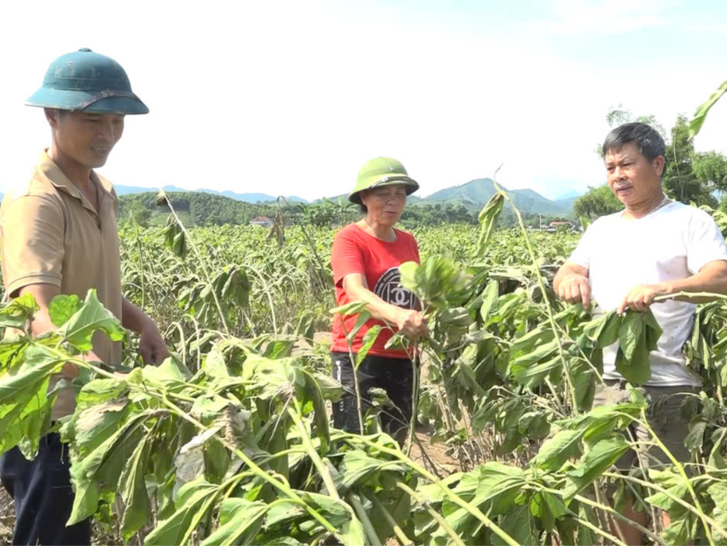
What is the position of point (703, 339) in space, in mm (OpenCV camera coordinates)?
(989, 195, 2315)

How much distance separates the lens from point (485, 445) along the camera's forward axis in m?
3.00

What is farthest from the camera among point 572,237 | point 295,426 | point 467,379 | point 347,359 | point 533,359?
point 572,237

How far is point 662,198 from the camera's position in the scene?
2.45 m

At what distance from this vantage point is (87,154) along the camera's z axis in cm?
184

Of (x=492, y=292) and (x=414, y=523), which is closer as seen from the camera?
(x=414, y=523)

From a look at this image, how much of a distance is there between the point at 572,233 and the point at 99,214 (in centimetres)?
2236

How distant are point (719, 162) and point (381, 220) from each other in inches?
1798

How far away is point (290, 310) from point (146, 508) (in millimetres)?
6804

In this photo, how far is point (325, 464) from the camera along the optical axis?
1018mm

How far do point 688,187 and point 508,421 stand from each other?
3538 cm

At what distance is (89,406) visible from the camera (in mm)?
1005

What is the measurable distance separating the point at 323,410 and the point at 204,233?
16662 millimetres

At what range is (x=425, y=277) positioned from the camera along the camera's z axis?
1.62 metres

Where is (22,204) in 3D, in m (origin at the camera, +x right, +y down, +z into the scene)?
(-0.73, -0.15, 1.72)

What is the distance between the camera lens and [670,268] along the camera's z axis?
232 cm

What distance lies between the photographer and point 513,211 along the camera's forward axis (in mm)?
1914

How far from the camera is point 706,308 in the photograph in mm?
2323

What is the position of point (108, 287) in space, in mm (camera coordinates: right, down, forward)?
(-627, 35, 1961)

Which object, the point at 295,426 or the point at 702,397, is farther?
the point at 702,397

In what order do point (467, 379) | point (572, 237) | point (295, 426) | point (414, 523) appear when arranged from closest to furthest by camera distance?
point (295, 426) → point (414, 523) → point (467, 379) → point (572, 237)

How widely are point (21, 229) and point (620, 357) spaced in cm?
133

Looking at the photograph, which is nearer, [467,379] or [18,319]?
[18,319]
